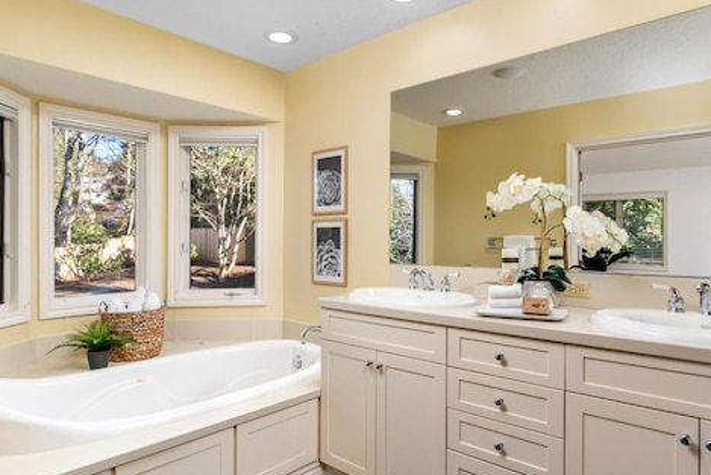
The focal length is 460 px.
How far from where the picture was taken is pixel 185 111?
3139mm

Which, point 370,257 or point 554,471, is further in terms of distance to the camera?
point 370,257

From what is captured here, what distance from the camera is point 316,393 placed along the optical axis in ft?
7.72

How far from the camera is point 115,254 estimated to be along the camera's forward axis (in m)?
3.26

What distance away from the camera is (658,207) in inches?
68.4

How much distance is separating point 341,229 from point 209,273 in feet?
3.73

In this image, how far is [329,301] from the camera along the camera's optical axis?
2311mm

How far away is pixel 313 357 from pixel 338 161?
1.25 m

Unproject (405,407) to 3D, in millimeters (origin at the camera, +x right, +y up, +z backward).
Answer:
(221, -734, -1961)

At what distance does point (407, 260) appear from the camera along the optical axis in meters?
2.61

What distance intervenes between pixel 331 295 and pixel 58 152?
74.0 inches

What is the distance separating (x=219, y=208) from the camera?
3.47 metres

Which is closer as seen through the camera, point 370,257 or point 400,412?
point 400,412

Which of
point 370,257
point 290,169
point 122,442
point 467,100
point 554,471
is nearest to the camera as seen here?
point 554,471

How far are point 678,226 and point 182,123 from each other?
310cm

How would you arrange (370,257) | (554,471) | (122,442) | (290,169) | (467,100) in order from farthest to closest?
1. (290,169)
2. (370,257)
3. (467,100)
4. (122,442)
5. (554,471)

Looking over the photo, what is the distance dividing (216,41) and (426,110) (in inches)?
53.9

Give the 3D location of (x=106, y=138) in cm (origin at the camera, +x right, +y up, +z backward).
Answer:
(-163, 65, -322)

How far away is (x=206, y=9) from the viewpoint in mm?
2508

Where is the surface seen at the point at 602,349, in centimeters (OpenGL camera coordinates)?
(80, -36, -141)

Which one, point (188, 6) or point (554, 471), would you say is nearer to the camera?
point (554, 471)

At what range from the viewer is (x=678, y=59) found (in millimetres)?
1717

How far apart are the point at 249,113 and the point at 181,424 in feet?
6.63
